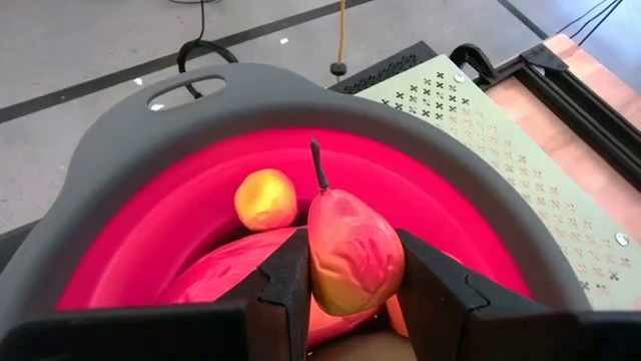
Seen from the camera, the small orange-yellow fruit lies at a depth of 5.6 inches.
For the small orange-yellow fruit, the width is 1.1 inches.
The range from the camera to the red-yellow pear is 3.3 inches.
